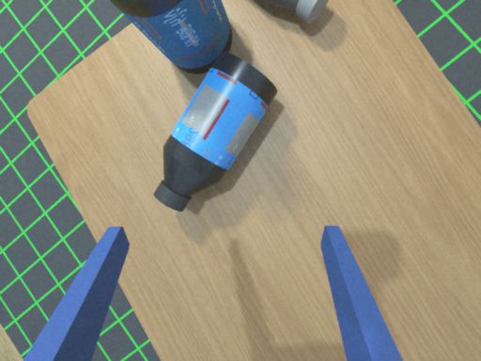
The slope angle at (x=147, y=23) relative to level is 90°.
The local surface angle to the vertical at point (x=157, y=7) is 0°.
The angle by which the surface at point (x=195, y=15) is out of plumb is 0°.
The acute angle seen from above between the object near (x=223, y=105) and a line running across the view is 57°.
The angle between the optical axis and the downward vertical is 10°.
